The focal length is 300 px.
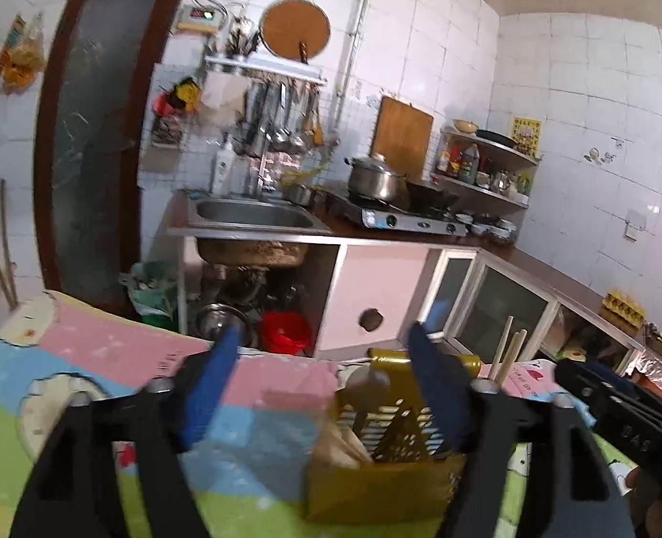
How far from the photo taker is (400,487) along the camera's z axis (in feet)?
0.567

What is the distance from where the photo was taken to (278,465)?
25.2cm

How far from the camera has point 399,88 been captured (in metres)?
1.505

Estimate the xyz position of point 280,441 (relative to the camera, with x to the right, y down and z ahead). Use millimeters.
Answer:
(-53, 189, 281)

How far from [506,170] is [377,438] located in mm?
2093

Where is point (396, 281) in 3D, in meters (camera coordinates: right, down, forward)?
(0.317, 0.063, 1.412)

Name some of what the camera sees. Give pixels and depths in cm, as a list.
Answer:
- grey spoon (364,386): 21.3 cm
- yellow slatted utensil holder (383,475): 16.2 cm

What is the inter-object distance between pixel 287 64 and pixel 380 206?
2.702ft

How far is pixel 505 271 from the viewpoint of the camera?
1.379m

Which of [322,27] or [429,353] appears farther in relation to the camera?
[322,27]

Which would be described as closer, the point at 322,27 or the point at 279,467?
the point at 279,467

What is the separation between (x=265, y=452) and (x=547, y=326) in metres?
1.447

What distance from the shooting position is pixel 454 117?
1784mm

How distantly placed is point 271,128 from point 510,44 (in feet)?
7.062

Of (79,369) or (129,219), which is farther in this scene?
(129,219)

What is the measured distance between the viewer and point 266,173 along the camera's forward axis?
1.362 meters

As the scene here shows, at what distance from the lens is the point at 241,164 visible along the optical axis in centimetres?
129.8

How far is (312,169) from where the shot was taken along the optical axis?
1458mm
